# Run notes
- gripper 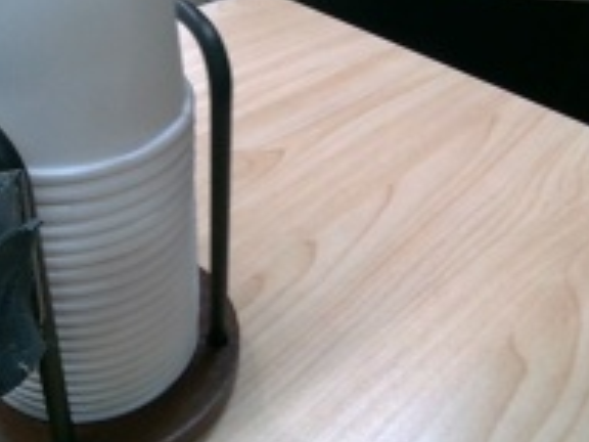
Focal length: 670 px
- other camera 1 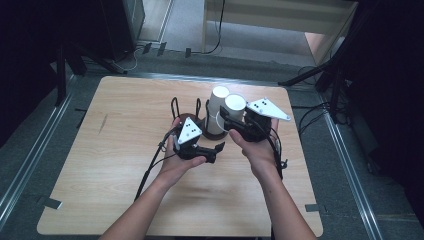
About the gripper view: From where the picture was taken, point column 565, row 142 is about 40.4 cm away.
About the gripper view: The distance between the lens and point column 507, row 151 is 39.0 cm.
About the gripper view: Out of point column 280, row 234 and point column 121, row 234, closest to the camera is point column 121, row 234.
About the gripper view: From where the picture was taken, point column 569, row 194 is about 36.0 cm away.
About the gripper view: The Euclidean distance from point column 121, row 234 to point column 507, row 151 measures 27.6 cm.
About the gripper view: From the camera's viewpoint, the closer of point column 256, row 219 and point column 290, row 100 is point column 256, row 219.
